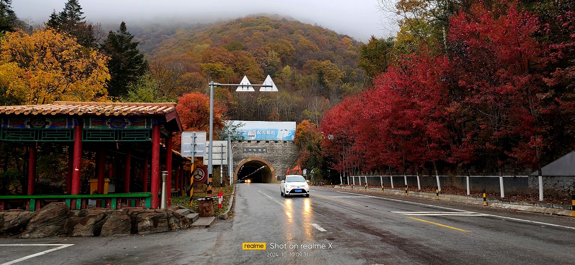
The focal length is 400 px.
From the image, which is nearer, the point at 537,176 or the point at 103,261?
the point at 103,261

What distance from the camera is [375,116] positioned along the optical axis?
30859mm

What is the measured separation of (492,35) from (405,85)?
323 inches

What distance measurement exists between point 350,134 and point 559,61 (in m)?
26.5

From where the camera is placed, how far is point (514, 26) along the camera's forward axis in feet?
58.6

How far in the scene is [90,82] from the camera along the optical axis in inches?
916

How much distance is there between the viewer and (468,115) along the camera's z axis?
2288cm

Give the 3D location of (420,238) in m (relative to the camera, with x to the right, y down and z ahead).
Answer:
(3.09, 2.46, 9.19)

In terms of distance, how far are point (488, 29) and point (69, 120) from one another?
720 inches

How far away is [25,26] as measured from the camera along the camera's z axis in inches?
1825

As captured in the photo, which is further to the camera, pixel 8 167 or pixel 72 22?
pixel 72 22

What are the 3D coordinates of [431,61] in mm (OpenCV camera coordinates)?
(9451, -4680, 26016)

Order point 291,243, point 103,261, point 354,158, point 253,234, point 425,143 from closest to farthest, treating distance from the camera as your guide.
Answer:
1. point 103,261
2. point 291,243
3. point 253,234
4. point 425,143
5. point 354,158

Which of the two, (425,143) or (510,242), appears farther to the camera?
(425,143)

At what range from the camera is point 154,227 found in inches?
455

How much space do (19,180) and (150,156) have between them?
19.9ft

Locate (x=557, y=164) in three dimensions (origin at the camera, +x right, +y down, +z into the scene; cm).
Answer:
(1277, 149, 1877)

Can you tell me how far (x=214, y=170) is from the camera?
169ft

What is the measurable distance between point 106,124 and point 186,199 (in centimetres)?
1095

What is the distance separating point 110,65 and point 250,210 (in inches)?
1415

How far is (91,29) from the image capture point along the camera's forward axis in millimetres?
45875

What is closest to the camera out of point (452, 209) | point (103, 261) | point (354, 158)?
point (103, 261)

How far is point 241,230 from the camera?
1145 cm
